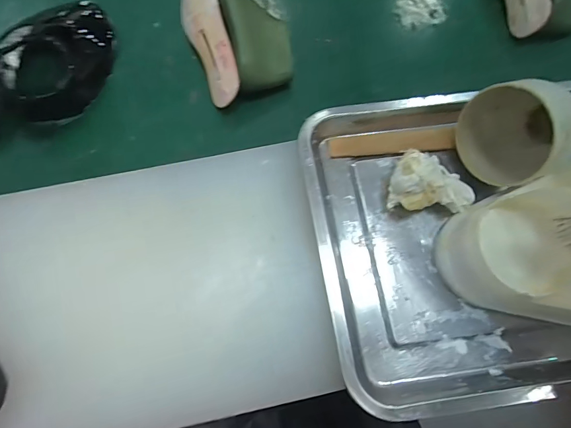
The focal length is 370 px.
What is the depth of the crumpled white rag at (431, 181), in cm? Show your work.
Endpoints: (386, 196), (475, 196)
True span ≈ 8.5 cm
Span in pixels = 475 - 386 = 89 px
Depth = focal length · true span / span in pixels = 370 · 8.5 / 89 = 35.3 cm
